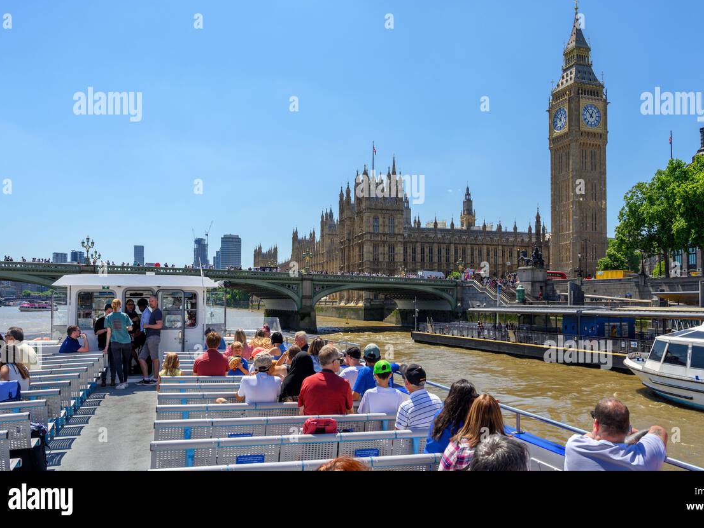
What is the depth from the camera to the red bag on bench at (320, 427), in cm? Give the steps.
Edges: (302, 426), (337, 426)
True span parallel to the image plane ≈ 30.5 cm
Span in pixels = 337 - 302 = 35 px
Focal length ≈ 650 px
Distance from the camera = focal length * true span / span in pixels = 650 * 30.5 / 35 = 566.4 cm
